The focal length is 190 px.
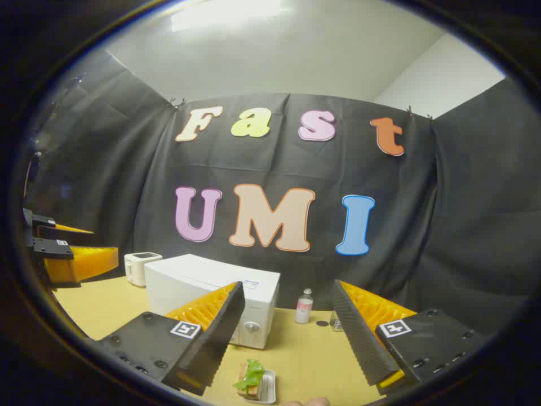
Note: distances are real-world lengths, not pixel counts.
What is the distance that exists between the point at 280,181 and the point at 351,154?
1.264 feet

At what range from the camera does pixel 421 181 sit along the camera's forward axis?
0.675 m

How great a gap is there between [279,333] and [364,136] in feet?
3.640

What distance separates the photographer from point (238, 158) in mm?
882

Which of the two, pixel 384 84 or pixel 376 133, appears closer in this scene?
pixel 376 133

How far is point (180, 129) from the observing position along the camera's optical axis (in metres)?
0.987

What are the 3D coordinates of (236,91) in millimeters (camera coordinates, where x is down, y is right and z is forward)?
(-1535, -453, 1785)

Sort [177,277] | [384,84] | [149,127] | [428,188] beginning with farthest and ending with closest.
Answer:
[384,84]
[149,127]
[428,188]
[177,277]

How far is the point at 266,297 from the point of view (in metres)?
0.429

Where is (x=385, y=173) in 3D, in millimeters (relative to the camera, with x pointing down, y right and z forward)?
(-167, 557, 745)

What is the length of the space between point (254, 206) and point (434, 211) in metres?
0.925

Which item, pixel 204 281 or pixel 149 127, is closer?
pixel 204 281

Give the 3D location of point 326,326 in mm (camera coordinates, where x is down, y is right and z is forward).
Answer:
(610, 225, 579)

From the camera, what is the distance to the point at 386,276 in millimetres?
684

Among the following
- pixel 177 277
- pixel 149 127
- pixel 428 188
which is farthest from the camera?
pixel 149 127

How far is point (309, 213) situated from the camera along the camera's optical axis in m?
0.786

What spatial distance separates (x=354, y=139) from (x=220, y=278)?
91.3cm

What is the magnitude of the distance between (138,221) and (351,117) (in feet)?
4.736

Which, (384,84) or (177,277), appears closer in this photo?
(177,277)

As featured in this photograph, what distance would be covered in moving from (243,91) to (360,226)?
6.920 feet

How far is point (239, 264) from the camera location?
794mm

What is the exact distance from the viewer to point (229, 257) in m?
0.805

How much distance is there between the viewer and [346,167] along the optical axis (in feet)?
2.581
